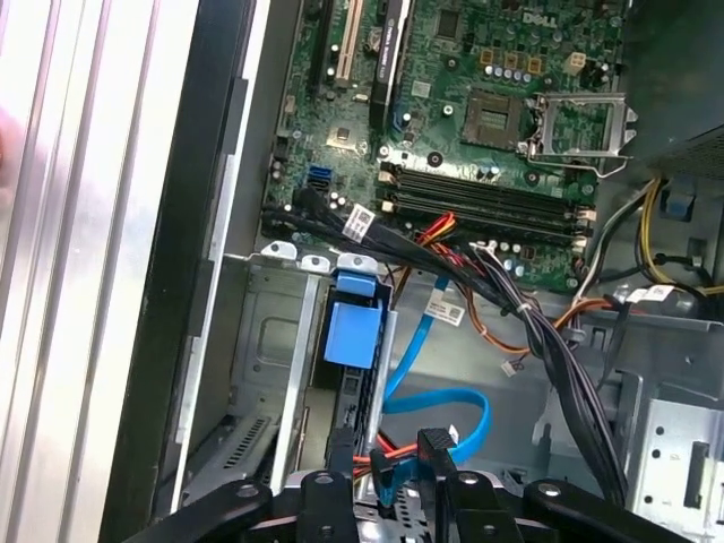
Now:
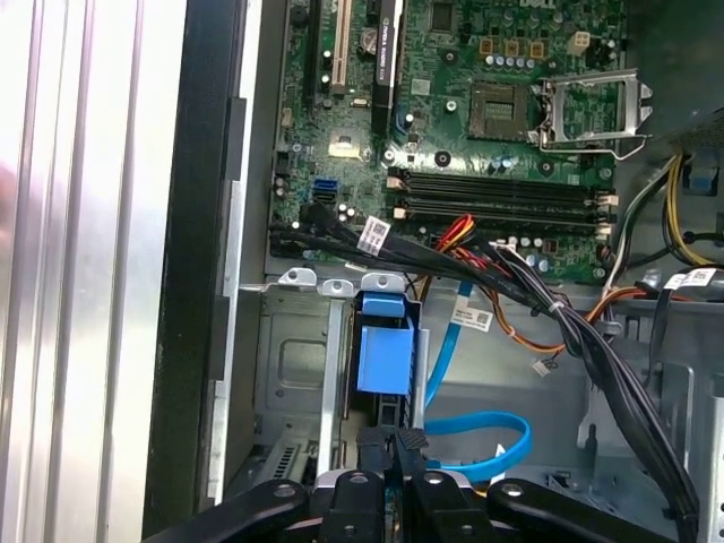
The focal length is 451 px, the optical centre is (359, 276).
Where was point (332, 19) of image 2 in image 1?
[342, 15]
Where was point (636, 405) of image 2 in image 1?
[586, 407]
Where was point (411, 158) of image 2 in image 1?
[404, 156]
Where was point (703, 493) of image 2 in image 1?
[631, 487]
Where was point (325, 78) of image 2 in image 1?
[330, 71]
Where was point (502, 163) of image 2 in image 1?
[491, 169]
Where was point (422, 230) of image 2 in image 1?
[408, 225]
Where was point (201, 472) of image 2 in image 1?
[172, 419]
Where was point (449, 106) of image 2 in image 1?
[446, 110]
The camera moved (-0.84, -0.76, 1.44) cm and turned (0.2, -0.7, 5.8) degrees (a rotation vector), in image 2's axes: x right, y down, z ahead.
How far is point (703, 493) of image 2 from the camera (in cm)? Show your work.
In image 1: (631, 487)
Lens distortion: small
Without the rotation = (631, 487) rotated by (-0.2, 0.7, -5.8) degrees = (659, 461)
Disparity in x = 659 - 703 = -44 px
Pixels from centre = 659 - 359 = 300 px
Depth = (focal length * move right - pixels from centre * move ahead) / disparity = (451 * (-0.84) - 300 * 1.44) / (-44) = (-378.84 - 432) / (-44) = -810.84 / (-44) = 18.4 cm
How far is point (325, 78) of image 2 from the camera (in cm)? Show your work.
In image 1: (330, 71)
Lens distortion: small
Without the rotation = (330, 71) rotated by (-0.2, 0.7, -5.8) degrees = (315, 77)
Disparity in x = 315 - 325 = -10 px
Pixels from centre = 315 - 359 = -44 px
Depth = (focal length * move right - pixels from centre * move ahead) / disparity = (451 * (-0.84) - (-44) * 1.44) / (-10) = (-378.84 - (-63.36)) / (-10) = -315.48 / (-10) = 31.5 cm
